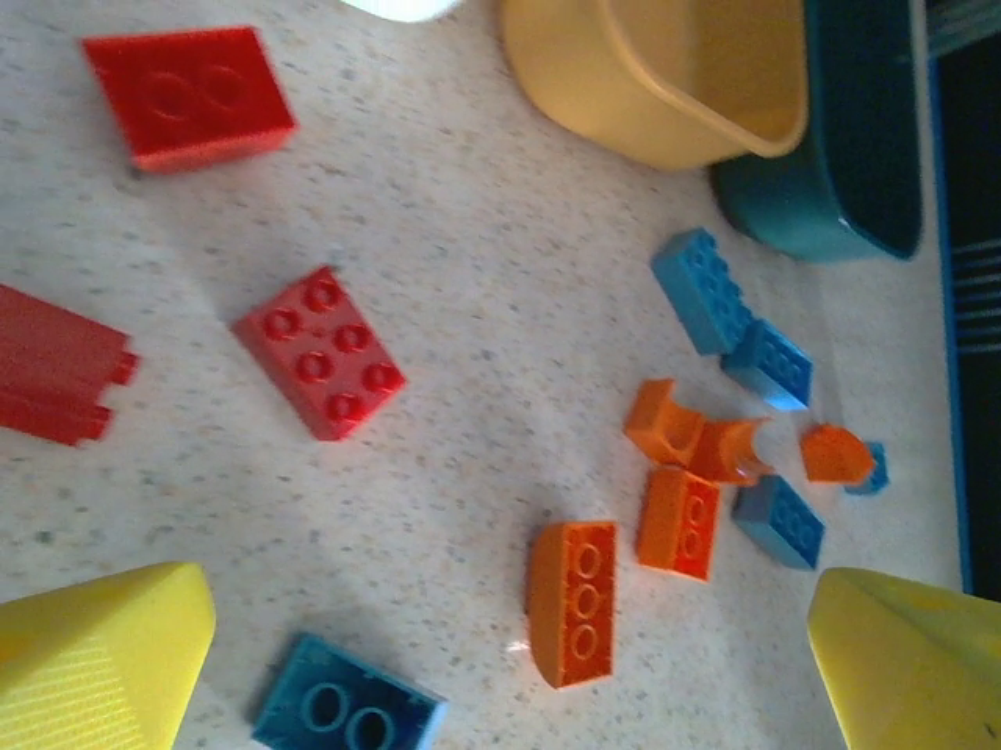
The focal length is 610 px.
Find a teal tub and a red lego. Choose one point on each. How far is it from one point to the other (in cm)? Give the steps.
Teal tub: at (864, 121), depth ≈ 43.2 cm
Red lego: at (196, 100), depth ≈ 16.8 cm
Gap in the image plane ≈ 36.1 cm
Depth gap = 43.2 - 16.8 = 26.4 cm
Total distance = sqrt(gap in the image plane^2 + depth gap^2) = sqrt(36.1^2 + 26.4^2) = 44.7 cm
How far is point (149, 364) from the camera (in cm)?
17.6
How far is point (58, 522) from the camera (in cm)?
16.0
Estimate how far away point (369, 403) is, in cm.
19.6
